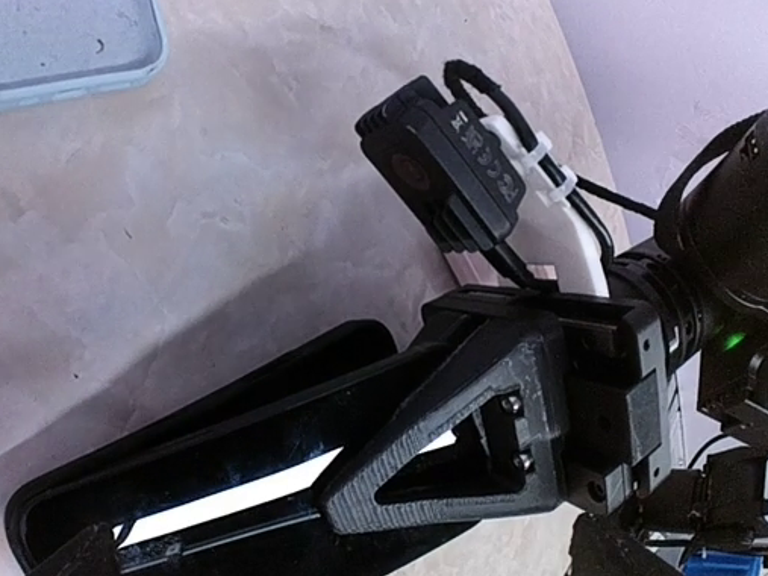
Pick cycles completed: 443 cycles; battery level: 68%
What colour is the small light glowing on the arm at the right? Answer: The small glowing light is green.
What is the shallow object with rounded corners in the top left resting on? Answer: It is resting on the marbled tabletop.
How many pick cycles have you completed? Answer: I have completed 443 pick cycles.
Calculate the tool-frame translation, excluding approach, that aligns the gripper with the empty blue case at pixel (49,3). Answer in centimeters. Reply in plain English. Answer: The lateral and vertical move bringing the gripper in line with the empty blue case at pixel (49,3) is 9.9 cm left and 11.1 cm up.
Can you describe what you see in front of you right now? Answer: I see a black robotic gripper and arm parts over a pale, marbled tabletop, with a small black device and cables fixed to a white bracket. Part of a light blue, shallow object with raised edges shows in the top left corner. Beyond the table's edge is a plain, pale lilac surface.
